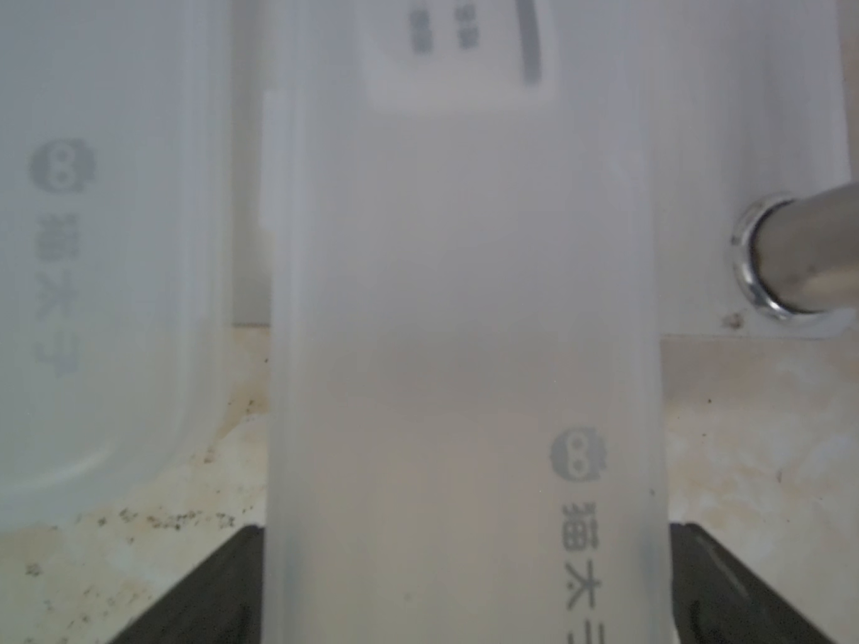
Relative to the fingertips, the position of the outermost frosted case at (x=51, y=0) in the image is higher.
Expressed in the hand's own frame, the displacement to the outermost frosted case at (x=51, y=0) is 0.092 meters to the left, 0.099 meters up and 0.045 meters forward.
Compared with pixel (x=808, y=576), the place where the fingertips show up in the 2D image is higher.
